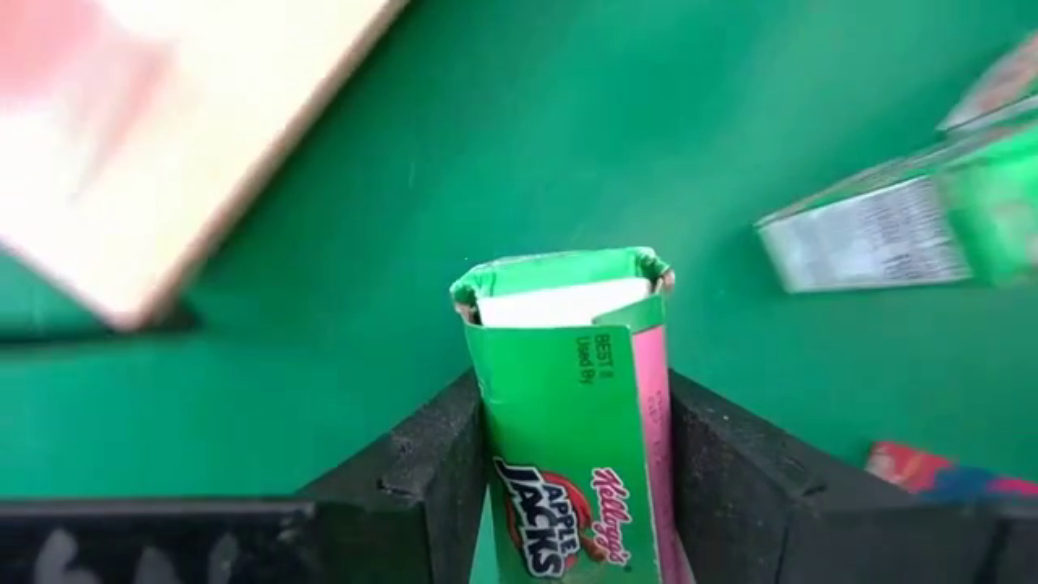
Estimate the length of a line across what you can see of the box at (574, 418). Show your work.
Actual size ~ 2.9 cm
Endpoints: (487, 423), (668, 414)
Size in the image = sqrt((668 - 487)**2 + (423 - 414)**2) = 181 px
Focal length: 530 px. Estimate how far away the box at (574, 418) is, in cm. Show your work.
Distance from the camera = focal length * actual size / size in the image = 530 * 2.9 / 181 = 8.5 cm
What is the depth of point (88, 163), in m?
0.206
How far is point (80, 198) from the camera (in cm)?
20.5
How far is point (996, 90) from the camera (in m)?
0.259
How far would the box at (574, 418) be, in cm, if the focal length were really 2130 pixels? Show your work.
Distance from the camera = focal length * actual size / size in the image = 2130 * 2.9 / 181 = 34.1 cm
